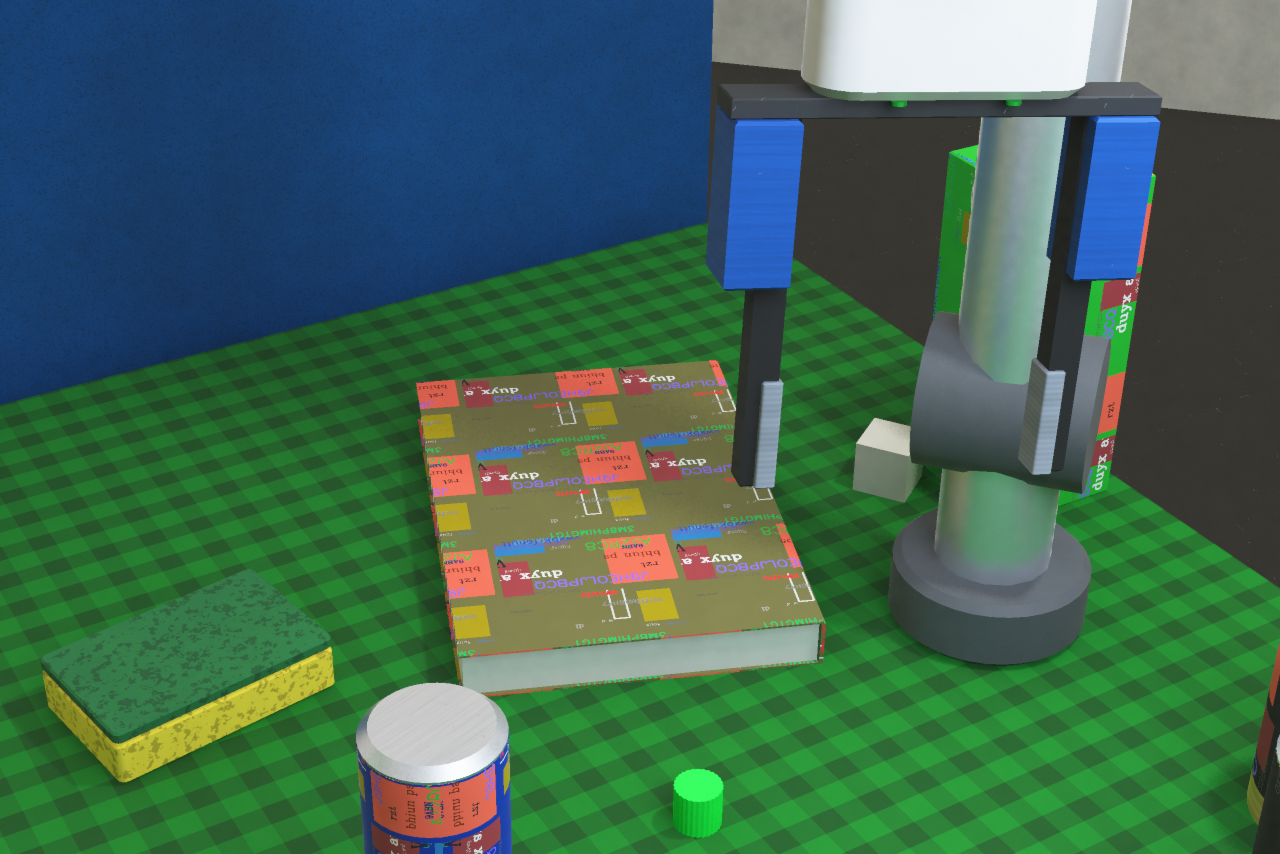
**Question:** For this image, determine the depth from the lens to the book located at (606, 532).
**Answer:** Looks like 100.8 cm.

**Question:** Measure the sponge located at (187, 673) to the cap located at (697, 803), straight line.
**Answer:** About 23.4 cm, straight-line.

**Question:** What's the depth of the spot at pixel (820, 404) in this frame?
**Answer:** The depth is 116.4 cm.

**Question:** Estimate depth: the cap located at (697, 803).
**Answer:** I'd say 85.0 cm.

